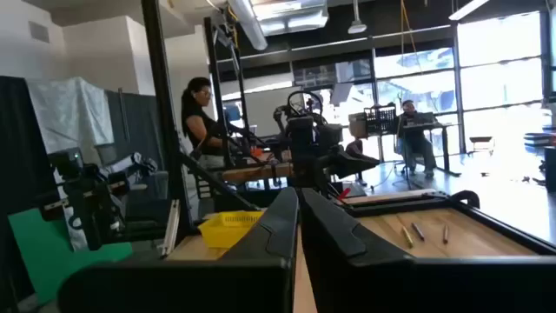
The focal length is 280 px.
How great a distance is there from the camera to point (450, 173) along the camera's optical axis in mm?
3750

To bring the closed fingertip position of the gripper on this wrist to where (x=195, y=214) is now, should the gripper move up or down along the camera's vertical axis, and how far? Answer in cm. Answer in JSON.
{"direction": "down", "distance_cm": 15.0}

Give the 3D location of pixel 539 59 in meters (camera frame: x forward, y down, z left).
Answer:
(3.722, -1.276, -3.481)

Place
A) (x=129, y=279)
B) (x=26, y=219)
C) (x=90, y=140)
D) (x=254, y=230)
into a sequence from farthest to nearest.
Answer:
(x=90, y=140) > (x=26, y=219) > (x=254, y=230) > (x=129, y=279)

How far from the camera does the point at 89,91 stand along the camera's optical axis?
299.0cm

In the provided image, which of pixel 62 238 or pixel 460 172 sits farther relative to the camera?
pixel 460 172

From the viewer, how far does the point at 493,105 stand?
3.89 metres

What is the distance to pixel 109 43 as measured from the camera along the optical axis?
3385mm

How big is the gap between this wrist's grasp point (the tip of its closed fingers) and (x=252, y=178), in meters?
1.85

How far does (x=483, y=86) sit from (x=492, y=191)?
1.71 m

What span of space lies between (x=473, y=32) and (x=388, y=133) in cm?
194.2

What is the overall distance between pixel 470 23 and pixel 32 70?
541.0 centimetres

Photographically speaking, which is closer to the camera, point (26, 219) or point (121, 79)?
point (26, 219)

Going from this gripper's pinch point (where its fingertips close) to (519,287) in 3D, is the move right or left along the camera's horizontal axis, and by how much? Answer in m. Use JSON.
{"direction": "right", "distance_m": 0.021}

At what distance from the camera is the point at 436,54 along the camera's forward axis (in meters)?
4.10

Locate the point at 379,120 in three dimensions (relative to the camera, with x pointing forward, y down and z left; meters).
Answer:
(3.637, -0.458, -1.313)

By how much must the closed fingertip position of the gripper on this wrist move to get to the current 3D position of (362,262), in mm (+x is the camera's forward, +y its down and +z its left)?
(-52, 3, -7)

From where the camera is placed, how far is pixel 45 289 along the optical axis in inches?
89.65

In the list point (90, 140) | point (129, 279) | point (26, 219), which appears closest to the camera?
point (129, 279)

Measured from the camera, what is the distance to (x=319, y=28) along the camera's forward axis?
4359 millimetres

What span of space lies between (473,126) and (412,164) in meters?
1.10

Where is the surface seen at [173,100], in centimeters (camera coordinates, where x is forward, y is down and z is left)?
(78.9, -15.5, 28.8)

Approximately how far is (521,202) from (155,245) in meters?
3.24

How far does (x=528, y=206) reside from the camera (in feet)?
8.34

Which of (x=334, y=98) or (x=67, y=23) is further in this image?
(x=334, y=98)

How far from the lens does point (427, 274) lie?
3.6 centimetres

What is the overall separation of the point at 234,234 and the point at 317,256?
1.979 feet
